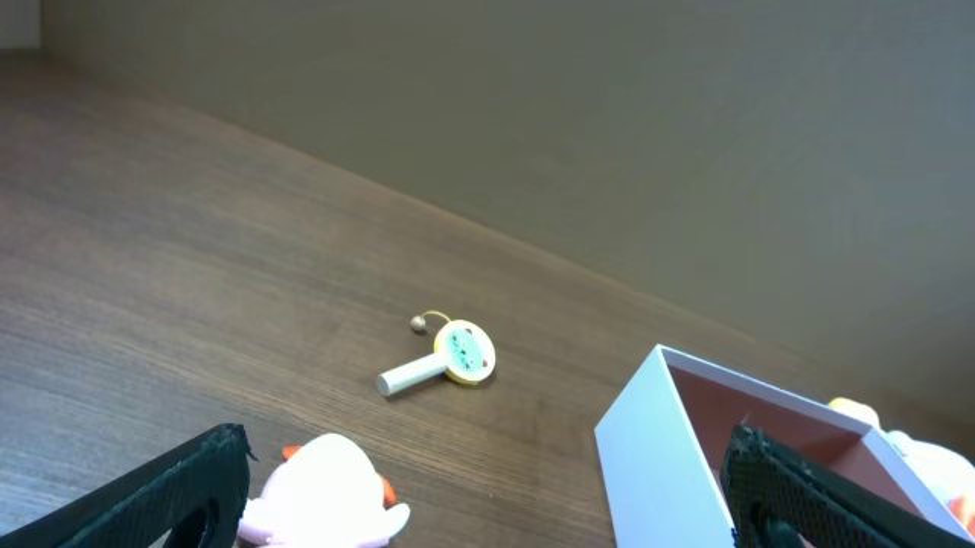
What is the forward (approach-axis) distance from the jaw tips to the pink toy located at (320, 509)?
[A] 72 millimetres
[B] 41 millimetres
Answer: [A]
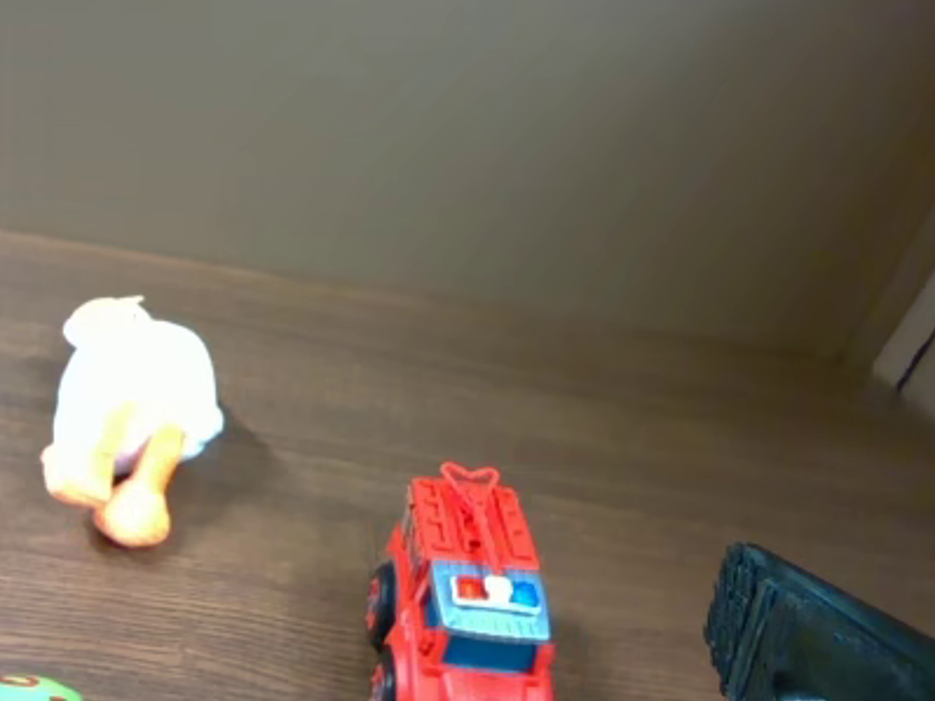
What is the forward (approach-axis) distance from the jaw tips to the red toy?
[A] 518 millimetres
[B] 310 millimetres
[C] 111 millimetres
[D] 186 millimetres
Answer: [C]
